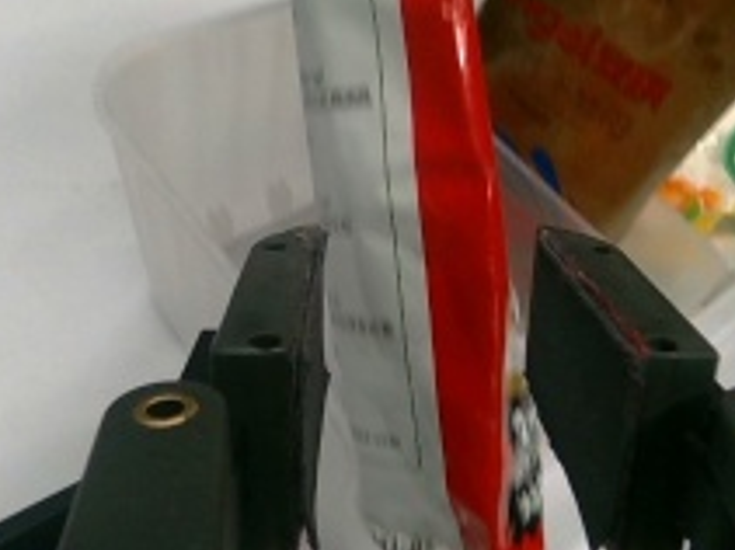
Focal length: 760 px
The red packet @ <454, 287> and point <182, 57> differ in depth, and the closer of them is the red packet @ <454, 287>.
In terms of distance to the camera, between point <388, 196> and point <200, 67> the larger belongs to point <200, 67>.
The distance separating the red packet @ <454, 287> and point <566, 377> is roughly 2.5cm.
Of point <635, 527> and point <249, 113>, the more remote from the camera is point <249, 113>.
Comparing point <102, 266> with point <566, 377>, the nearer to the camera is point <566, 377>.
The distance from point <200, 67> to point <388, 196> is 12.0cm.
